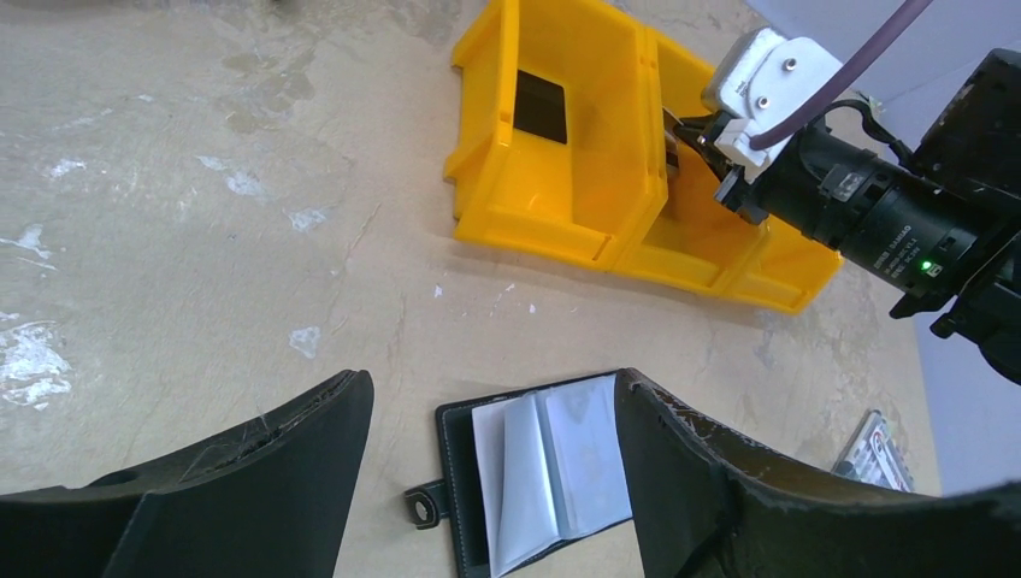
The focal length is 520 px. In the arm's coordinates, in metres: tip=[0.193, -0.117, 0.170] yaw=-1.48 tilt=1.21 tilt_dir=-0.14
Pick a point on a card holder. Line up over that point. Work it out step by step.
Card holder: pixel (444, 499)
Spot straight below the gripper: (346, 417)
Offset right in the picture ≈ 0.059 m
Offset up in the picture ≈ -0.043 m
Picture right, in the arm's axes = (cos(yaw), sin(yaw)) = (cos(-1.48), sin(-1.48)) = (0.091, -0.996)
Picture up, in the arm's axes = (-sin(yaw), cos(yaw)) = (0.996, 0.091)
Move = offset right × picture right + offset up × picture up = 0.059 × (0.091, -0.996) + (-0.043) × (0.996, 0.091) = (-0.037, -0.063) m
New position = tip + move = (0.193, -0.117) + (-0.037, -0.063) = (0.156, -0.180) m
Length of the move = √((-0.037)² + (-0.063)²) = 0.073 m
Lined up to begin with (within 0.02 m)? 0.073 ≥ 0.02, so no
